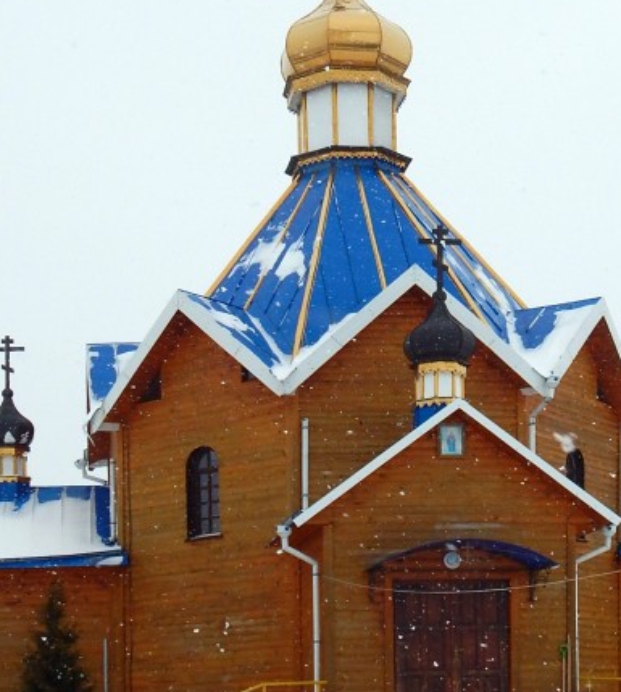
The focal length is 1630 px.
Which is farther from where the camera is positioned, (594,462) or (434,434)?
(594,462)

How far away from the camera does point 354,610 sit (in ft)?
56.2

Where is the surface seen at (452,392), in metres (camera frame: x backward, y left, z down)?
(-18.00, -1.57, 0.52)

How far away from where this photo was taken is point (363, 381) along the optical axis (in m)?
19.2

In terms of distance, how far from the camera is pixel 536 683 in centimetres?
1734

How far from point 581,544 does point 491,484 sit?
59.3 inches

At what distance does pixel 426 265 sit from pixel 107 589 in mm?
5768

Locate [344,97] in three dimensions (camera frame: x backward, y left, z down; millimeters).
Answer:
(-23108, -481, -3488)

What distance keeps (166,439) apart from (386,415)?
9.52 feet

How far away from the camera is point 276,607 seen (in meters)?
18.5

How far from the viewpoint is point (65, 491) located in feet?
74.5

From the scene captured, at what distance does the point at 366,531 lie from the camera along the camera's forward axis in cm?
1731

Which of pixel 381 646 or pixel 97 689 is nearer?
pixel 381 646

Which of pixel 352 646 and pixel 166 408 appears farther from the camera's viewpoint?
pixel 166 408

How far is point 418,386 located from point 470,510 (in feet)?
5.29

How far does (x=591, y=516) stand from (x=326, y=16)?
9186mm

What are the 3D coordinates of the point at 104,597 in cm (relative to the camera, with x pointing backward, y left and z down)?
(-2070, 262, 319)

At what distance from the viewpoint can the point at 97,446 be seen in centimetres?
2291

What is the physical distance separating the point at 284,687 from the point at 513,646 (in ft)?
8.82

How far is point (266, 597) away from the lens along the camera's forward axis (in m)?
18.7

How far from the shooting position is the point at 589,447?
815 inches
